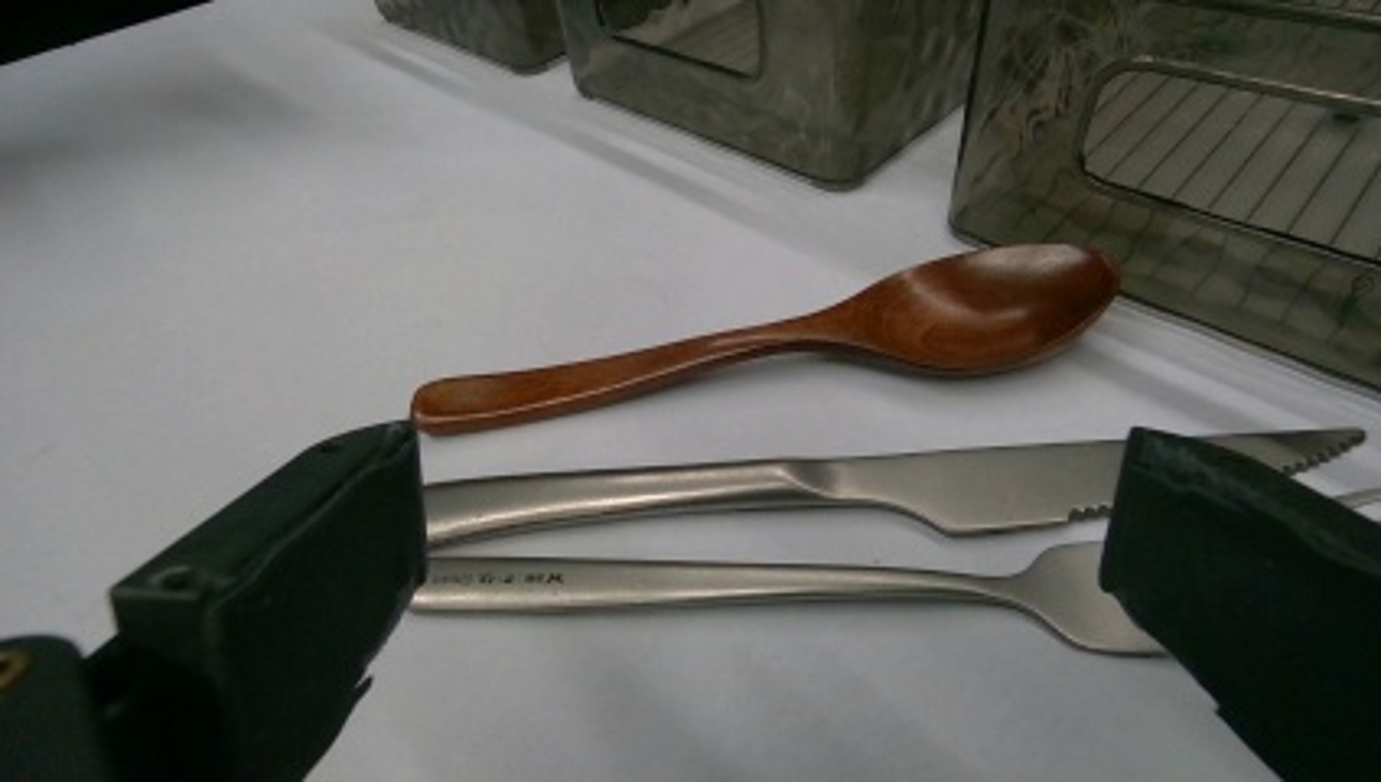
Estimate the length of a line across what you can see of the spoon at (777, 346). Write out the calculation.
Actual span ~ 18.0 cm
Edge pixels: (411, 407), (1114, 290)
Span in the image = sqrt((1114 - 411)**2 + (407 - 290)**2) = 713 px
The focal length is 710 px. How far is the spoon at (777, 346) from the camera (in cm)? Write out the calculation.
Depth = focal length * actual span / span in the image = 710 * 18.0 / 713 = 17.9 cm
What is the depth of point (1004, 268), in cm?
17.9
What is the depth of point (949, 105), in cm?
26.0
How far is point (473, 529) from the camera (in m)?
0.163
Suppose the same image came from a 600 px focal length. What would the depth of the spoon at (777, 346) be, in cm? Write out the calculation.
Depth = focal length * actual span / span in the image = 600 * 18.0 / 713 = 15.1 cm
